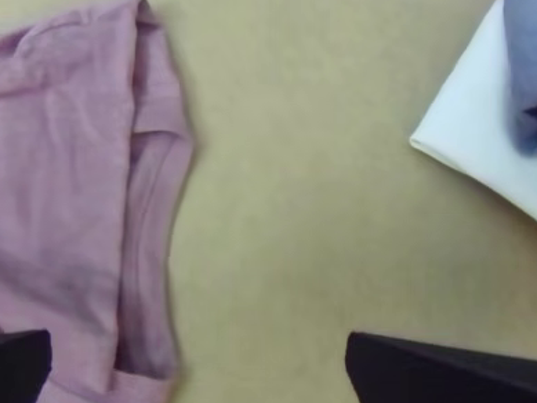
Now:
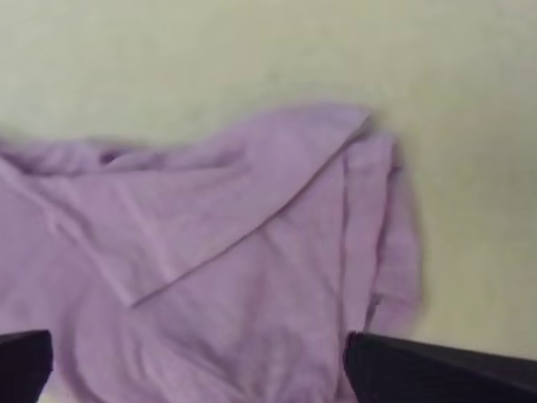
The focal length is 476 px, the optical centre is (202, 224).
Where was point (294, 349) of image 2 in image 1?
[51, 196]
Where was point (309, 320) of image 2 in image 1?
[67, 166]
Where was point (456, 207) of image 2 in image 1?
[227, 60]
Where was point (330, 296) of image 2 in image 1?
[89, 141]
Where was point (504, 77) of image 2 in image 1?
out of view
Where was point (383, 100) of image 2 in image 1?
out of view
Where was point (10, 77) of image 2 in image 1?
out of view
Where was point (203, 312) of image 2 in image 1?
out of view
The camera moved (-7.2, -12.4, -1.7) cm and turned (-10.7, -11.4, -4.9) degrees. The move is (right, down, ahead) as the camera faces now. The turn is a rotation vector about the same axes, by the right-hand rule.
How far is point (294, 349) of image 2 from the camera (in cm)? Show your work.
Match in image 1: (51, 196)
Lens distortion: too large to triangulate
Estimated depth ~ 23.7 cm
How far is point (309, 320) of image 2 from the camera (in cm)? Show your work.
Match in image 1: (67, 166)
Lens distortion: small
Without the rotation = (67, 166) rotated by (10.7, 11.4, 4.9) degrees = (171, 69)
Disparity in y = 69 - 320 = -251 px
Pixels from centre = 69 - 224 = -155 px
Depth = (focal length * move down - pixels from centre * move ahead) / disparity = (476 * (-12.4) - (-155) * (-1.7)) / (-251) = (-5902.4 - 263.5) / (-251) = -6165.9 / (-251) = 24.6 cm
